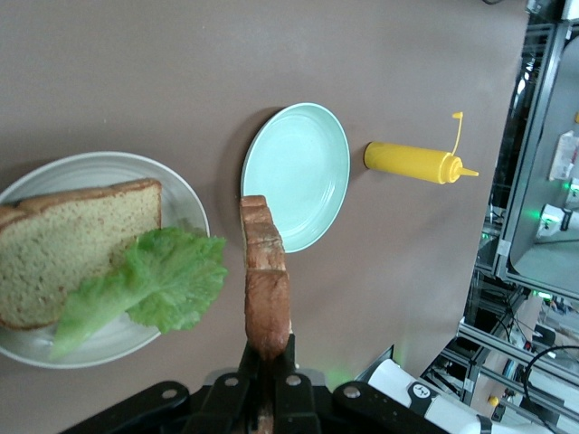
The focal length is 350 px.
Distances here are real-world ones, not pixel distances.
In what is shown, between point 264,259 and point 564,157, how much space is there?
2.487 meters

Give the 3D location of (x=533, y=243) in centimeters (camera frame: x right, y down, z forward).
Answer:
(154.7, 14.7, 223.5)

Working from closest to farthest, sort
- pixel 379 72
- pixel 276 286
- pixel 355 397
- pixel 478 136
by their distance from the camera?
pixel 355 397 < pixel 276 286 < pixel 379 72 < pixel 478 136

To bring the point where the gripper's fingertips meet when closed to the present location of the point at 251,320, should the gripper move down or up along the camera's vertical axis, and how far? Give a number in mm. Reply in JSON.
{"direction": "up", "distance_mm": 25}

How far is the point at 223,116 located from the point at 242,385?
32.3cm

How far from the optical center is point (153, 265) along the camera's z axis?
33.2 cm

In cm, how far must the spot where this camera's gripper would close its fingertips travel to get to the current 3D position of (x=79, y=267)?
21.2

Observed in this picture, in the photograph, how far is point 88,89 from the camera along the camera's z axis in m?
0.288

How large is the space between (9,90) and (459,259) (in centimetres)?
121.6

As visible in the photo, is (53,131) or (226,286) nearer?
(53,131)

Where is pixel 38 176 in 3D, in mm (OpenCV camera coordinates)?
(-191, -33, 261)

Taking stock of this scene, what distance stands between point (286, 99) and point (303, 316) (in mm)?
352

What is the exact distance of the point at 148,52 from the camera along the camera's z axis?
313mm

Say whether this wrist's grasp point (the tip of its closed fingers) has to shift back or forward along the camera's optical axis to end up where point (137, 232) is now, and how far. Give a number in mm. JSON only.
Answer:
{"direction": "forward", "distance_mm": 159}

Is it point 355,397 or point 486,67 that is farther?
point 486,67

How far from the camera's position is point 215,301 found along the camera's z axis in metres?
0.446

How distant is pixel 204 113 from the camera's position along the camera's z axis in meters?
0.368

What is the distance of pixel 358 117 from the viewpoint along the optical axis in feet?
1.839

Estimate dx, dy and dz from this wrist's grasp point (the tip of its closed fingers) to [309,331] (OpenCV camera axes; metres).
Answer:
(0.041, 0.134, 0.457)

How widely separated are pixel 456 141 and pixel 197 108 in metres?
0.737

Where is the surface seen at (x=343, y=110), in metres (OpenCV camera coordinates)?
(0.076, -0.167, 0.530)

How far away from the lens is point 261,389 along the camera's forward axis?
128 mm

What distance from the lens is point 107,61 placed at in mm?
292

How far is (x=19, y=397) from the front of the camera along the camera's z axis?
311 mm

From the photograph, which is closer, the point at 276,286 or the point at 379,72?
the point at 276,286

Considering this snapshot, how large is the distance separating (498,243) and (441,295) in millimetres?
965

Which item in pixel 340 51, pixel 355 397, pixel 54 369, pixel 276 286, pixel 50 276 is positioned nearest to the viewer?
pixel 355 397
